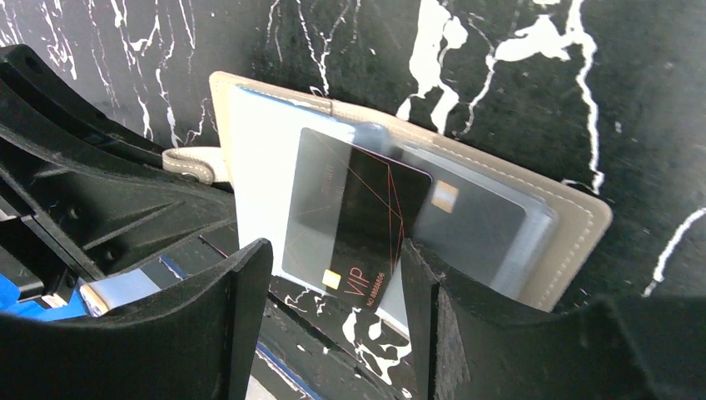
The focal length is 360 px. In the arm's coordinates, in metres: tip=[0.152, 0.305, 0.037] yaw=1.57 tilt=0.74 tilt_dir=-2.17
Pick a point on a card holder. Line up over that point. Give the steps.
Card holder: at (584, 216)
Where the gripper would land: (351, 234)
Gap right in the image ≈ 0.080 m
Gap up in the image ≈ 0.030 m
Image right, in the arm's axes = (cos(yaw), sin(yaw)) = (cos(1.57), sin(1.57)) = (0.001, 1.000)
Image up, in the arm's axes = (-sin(yaw), cos(yaw)) = (-1.000, 0.001)
Move = gap right × image right + gap up × image up = 0.080 × (0.001, 1.000) + 0.030 × (-1.000, 0.001) = (-0.030, 0.080) m
Goal = tip + move = (0.152, 0.305) + (-0.030, 0.080) = (0.122, 0.385) m
Length of the move = √((-0.030)² + 0.080²) = 0.085 m
Lined up before the move (within 0.02 m)? 0.085 ≥ 0.02, so no
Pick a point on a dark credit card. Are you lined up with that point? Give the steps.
Dark credit card: at (359, 192)
Where the gripper would land: (351, 234)
Gap right in the image ≈ 0.004 m
Gap up in the image ≈ 0.022 m
Image right, in the arm's axes = (cos(yaw), sin(yaw)) = (cos(1.57), sin(1.57)) = (0.001, 1.000)
Image up, in the arm's axes = (-sin(yaw), cos(yaw)) = (-1.000, 0.001)
Move = gap right × image right + gap up × image up = 0.004 × (0.001, 1.000) + 0.022 × (-1.000, 0.001) = (-0.022, 0.004) m
Goal = tip + move = (0.152, 0.305) + (-0.022, 0.004) = (0.130, 0.309) m
Length of the move = √((-0.022)² + 0.004²) = 0.022 m
Lined up (within 0.02 m)? 0.022 ≥ 0.02, so no
